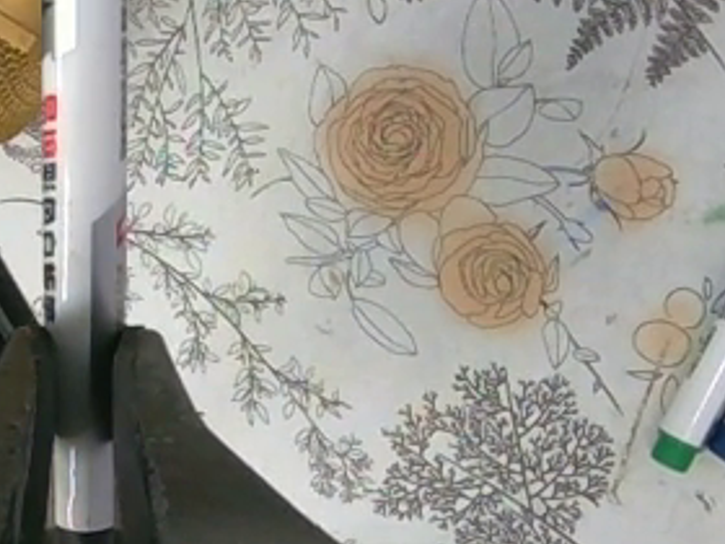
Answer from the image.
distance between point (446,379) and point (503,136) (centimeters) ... 6
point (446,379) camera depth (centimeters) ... 30
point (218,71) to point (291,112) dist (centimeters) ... 2
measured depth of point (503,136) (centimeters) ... 30
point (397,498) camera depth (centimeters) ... 31
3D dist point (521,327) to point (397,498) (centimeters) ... 6
